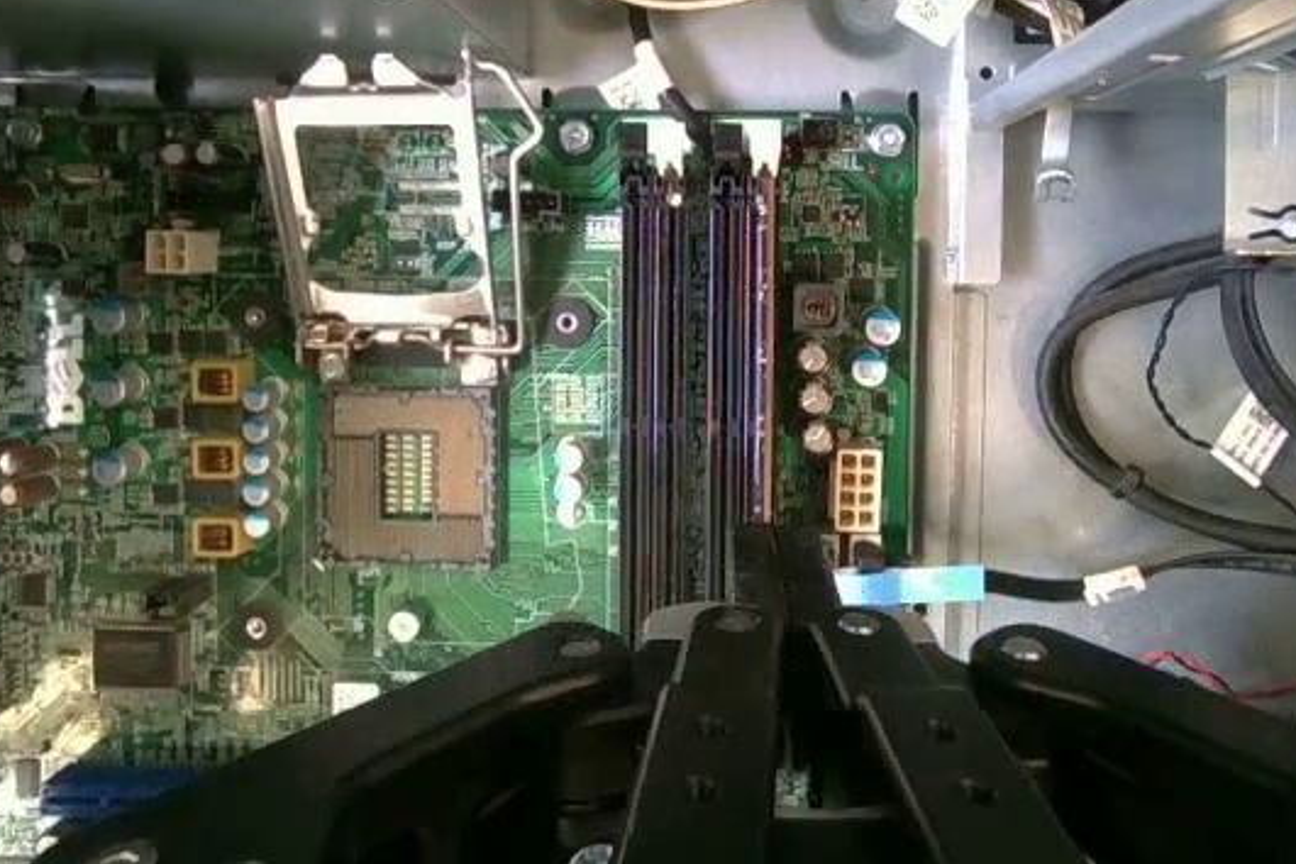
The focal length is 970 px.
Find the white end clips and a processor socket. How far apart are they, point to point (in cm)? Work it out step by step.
White end clips: at (665, 142), depth ≈ 20.9 cm
Processor socket: at (403, 474), depth ≈ 22.9 cm
Difference in the image plane ≈ 9.9 cm
Depth difference = 22.9 - 20.9 = 2.0 cm
Total distance = √(difference in the image plane² + depth difference²) = √(9.9² + 2.0²) = 10.1 cm
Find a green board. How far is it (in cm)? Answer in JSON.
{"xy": [69, 425], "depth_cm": 23.1}
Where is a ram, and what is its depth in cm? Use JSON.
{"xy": [767, 403], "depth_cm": 21.6}
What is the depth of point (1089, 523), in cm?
24.0
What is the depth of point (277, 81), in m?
0.23
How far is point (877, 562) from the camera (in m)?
0.21
